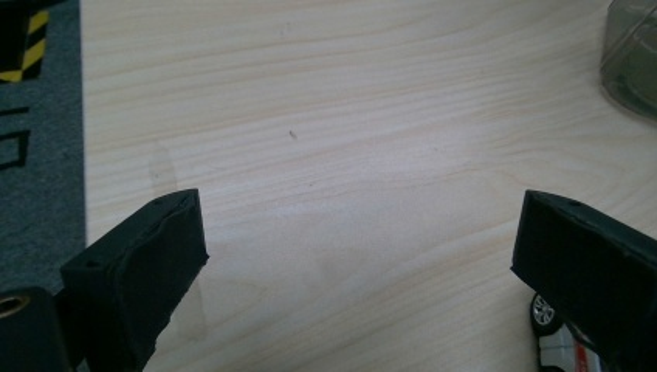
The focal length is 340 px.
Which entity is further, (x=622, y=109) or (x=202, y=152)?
(x=622, y=109)

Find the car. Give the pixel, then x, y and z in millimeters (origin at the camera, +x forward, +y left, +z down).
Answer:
(552,343), at (113, -77, 54)

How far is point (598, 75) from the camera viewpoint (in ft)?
0.671

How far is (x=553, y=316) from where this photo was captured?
11.4 centimetres

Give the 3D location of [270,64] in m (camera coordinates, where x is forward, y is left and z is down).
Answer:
(0.185, 0.031, -0.067)

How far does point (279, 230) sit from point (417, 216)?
0.059 metres

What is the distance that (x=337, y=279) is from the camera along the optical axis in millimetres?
128

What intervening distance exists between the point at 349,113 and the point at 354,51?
0.161 ft

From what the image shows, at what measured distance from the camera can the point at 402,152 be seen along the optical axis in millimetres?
161

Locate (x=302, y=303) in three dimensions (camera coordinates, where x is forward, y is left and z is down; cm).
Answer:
(12.2, 0.9, 4.3)

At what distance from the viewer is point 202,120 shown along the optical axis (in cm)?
16.1

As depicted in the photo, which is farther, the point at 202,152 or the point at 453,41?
the point at 453,41

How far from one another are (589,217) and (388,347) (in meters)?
0.078

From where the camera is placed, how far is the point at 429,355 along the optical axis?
4.59 inches

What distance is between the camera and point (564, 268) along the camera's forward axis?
70 millimetres

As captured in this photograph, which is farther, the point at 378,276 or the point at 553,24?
the point at 553,24

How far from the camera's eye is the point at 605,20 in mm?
238

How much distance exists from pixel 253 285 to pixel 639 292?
10.6 centimetres
